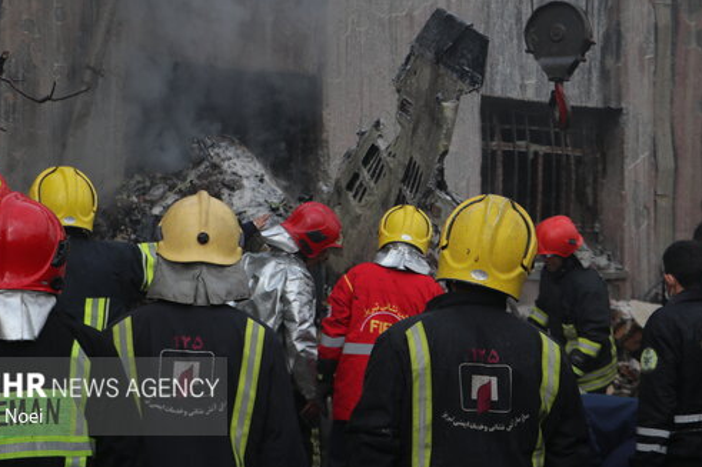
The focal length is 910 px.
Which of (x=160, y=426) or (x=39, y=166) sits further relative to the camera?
(x=39, y=166)

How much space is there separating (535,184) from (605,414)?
6420mm

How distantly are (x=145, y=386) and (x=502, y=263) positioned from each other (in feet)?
3.88

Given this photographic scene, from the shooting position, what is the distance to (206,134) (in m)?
8.62

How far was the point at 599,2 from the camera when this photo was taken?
11.1 meters

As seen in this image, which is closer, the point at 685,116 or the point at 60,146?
the point at 60,146

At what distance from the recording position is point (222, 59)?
8782mm

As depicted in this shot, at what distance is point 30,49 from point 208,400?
5.74 meters

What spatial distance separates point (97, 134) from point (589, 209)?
6.10 metres

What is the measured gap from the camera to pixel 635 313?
30.3 feet

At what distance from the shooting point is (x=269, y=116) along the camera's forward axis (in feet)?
29.4

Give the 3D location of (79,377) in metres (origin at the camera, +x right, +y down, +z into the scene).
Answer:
(-0.70, 0.37, 2.34)

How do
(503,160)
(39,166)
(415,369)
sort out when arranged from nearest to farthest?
(415,369), (39,166), (503,160)

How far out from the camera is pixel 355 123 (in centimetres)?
911

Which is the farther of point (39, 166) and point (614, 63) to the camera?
point (614, 63)

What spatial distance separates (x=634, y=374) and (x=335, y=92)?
4.00m

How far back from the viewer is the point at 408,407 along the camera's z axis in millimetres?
2673

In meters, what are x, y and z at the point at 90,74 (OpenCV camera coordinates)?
(-2.29, -1.40, 8.02)

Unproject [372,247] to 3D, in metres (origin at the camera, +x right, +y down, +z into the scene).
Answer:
(0.17, 0.12, 7.38)

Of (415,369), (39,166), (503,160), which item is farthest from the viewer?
(503,160)

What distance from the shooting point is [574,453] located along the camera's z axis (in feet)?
9.05

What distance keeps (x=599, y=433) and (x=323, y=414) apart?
158 cm

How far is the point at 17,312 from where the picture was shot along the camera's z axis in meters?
2.27
